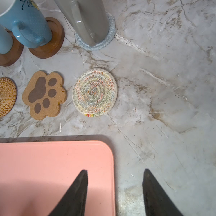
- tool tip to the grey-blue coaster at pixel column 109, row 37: 27.7 centimeters
